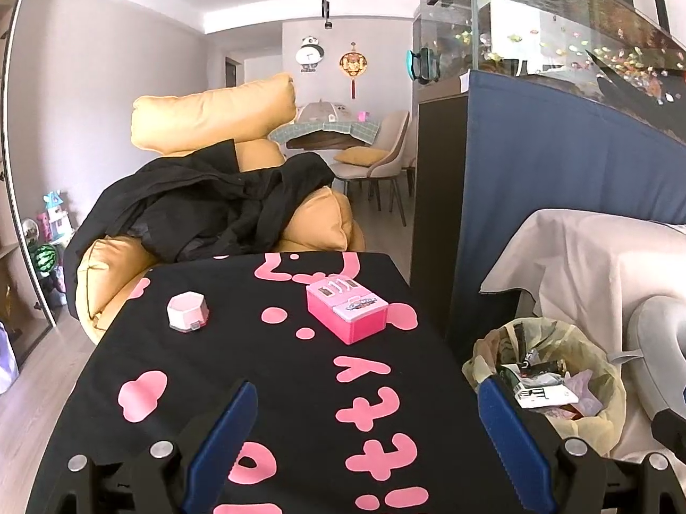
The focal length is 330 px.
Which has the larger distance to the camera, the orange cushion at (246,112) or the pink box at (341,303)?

orange cushion

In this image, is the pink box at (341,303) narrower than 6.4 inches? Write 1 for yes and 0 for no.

1

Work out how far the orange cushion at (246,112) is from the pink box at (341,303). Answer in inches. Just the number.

37

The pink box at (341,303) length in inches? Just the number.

5

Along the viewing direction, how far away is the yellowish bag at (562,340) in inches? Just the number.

17

